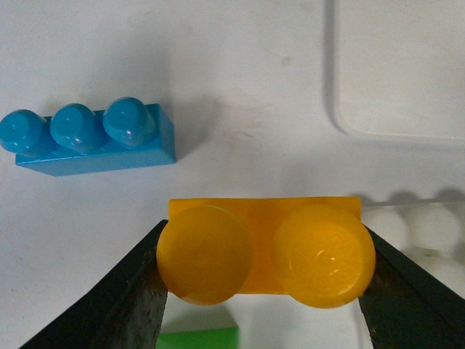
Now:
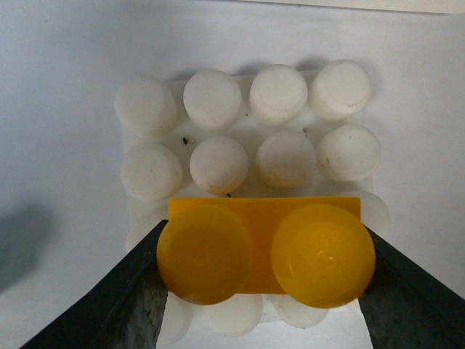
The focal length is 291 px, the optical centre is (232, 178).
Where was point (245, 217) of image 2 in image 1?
moved
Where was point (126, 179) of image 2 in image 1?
hidden
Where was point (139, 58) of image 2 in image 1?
[356, 182]
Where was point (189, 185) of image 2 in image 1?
hidden
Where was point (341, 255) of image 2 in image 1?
moved
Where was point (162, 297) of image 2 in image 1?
on the gripper
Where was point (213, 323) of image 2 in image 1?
out of view
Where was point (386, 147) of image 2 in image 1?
out of view
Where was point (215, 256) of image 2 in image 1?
moved
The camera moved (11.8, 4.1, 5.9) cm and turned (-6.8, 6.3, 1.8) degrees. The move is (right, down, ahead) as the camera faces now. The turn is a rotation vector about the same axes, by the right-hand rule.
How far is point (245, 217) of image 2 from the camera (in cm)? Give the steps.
Match in image 1: it moved, so can't triangulate
Estimated depth ≈ 9.1 cm
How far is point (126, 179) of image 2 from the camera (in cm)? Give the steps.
Match in image 1: hidden, so can't triangulate
Estimated depth ≈ 13.2 cm
